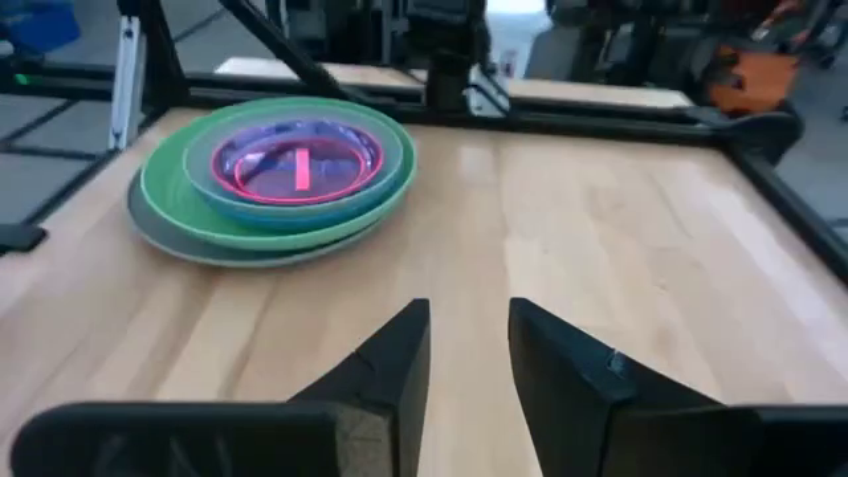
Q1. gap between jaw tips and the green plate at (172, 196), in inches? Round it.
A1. 14

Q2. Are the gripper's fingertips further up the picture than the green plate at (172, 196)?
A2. no

